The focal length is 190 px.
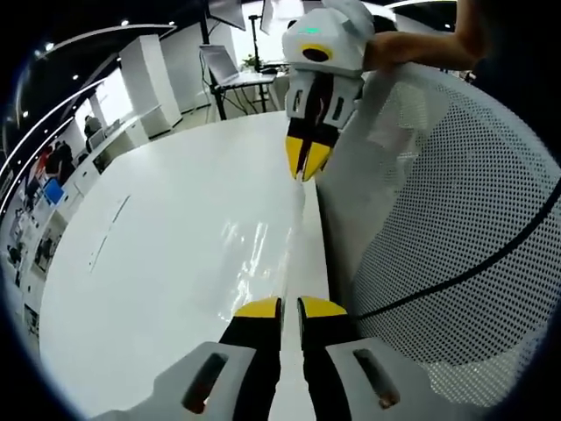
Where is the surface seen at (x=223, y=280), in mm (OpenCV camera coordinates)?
(-92, 105, 254)

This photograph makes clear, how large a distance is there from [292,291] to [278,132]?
48.8cm

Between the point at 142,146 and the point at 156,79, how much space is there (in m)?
3.958

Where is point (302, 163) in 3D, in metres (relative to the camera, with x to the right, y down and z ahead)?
(0.020, -0.053, 0.206)

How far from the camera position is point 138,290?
0.241 metres

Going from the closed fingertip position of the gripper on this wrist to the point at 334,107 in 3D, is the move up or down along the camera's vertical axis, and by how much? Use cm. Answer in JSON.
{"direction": "up", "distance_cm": 15.5}

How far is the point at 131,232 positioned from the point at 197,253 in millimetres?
241

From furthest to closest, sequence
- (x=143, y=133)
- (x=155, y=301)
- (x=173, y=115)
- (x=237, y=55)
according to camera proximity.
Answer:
(x=173, y=115)
(x=237, y=55)
(x=143, y=133)
(x=155, y=301)

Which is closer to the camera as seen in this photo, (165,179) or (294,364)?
(294,364)

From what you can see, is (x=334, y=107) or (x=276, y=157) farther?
(x=276, y=157)

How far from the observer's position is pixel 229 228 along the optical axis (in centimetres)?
32.1

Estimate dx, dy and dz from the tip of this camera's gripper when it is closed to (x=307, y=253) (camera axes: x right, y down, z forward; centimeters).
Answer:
(3.6, 1.3, 14.7)

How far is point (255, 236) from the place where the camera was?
11.92 inches

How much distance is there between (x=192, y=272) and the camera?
26.6 cm

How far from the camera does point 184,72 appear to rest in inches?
130.54

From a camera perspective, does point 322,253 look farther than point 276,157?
No

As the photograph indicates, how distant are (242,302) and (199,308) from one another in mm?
69

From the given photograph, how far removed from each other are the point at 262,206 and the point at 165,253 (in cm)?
21.4

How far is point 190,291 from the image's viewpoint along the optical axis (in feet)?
0.797

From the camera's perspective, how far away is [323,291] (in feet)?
0.747

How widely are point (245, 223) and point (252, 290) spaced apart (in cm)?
12.5

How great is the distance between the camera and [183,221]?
0.346 m

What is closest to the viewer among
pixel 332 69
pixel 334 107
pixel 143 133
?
pixel 332 69

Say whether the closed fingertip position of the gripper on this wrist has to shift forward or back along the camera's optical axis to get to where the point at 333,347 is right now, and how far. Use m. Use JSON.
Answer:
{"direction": "back", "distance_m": 0.069}

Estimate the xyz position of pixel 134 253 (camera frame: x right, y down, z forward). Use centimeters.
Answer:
(-33.0, 9.5, 29.8)

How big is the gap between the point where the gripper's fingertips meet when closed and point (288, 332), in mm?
125

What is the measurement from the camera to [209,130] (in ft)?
2.251
